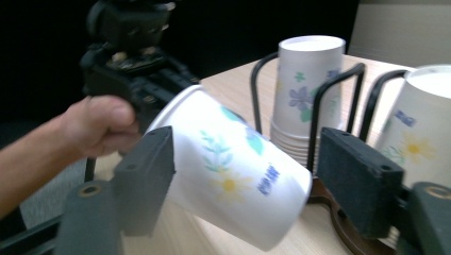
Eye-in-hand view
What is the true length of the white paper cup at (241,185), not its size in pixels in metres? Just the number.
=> 0.086
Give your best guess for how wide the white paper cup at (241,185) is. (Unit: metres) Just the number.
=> 0.056
